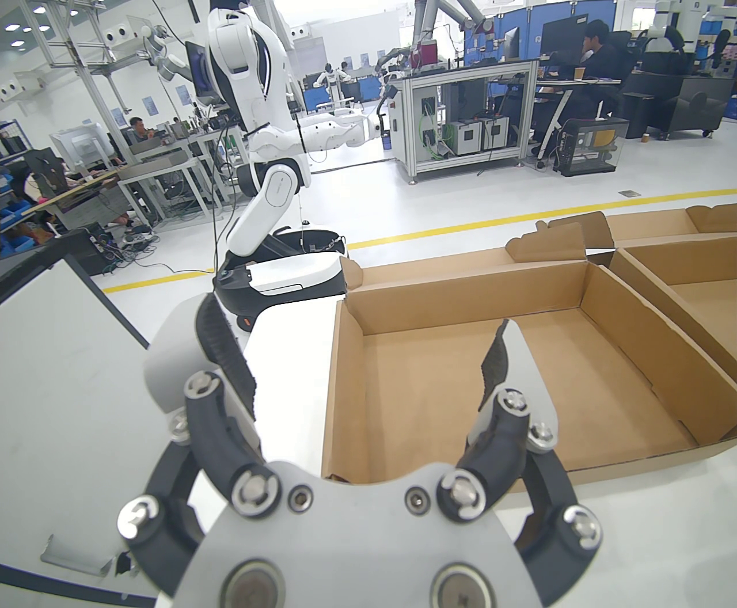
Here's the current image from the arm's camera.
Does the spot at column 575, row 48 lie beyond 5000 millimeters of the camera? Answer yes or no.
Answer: No
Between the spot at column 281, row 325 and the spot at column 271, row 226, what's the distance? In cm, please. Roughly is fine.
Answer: 103 centimeters
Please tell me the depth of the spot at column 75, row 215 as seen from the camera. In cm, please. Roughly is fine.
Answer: 276 centimeters
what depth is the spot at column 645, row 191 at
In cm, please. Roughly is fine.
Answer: 207 centimeters
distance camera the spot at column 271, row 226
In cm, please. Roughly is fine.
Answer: 133 centimeters
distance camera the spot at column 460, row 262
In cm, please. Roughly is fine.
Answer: 57 centimeters
